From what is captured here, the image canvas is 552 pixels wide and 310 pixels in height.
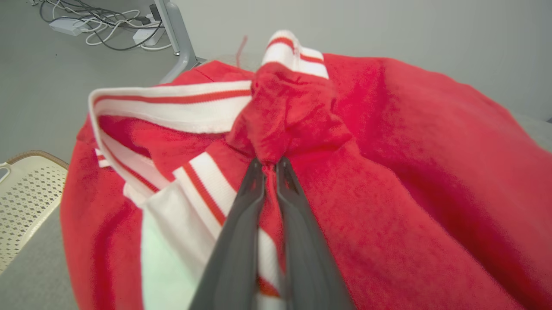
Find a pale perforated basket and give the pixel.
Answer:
[26,194]

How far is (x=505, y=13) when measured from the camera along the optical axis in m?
0.309

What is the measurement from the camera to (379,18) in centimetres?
39.6

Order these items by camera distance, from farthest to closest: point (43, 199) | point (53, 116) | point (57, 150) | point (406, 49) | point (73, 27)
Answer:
point (73, 27) > point (53, 116) > point (57, 150) > point (43, 199) > point (406, 49)

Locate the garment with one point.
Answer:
[410, 150]

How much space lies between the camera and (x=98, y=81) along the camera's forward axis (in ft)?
2.477

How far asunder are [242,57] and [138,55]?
51.7 centimetres

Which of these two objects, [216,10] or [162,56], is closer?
[216,10]

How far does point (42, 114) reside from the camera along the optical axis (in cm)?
67.9

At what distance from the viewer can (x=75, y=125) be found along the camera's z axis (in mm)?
644

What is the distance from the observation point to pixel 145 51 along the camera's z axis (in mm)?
840

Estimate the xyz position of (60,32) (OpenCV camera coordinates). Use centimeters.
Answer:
(-104.8, -57.5, 95.2)

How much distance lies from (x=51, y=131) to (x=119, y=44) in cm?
44.9

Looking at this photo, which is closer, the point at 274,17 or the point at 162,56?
the point at 274,17

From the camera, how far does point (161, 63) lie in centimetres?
79.9

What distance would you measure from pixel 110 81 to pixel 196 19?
44.1cm

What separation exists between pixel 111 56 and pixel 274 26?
74.9cm

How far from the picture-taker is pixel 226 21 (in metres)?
0.543

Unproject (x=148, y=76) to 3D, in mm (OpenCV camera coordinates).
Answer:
(-465, -269, 761)
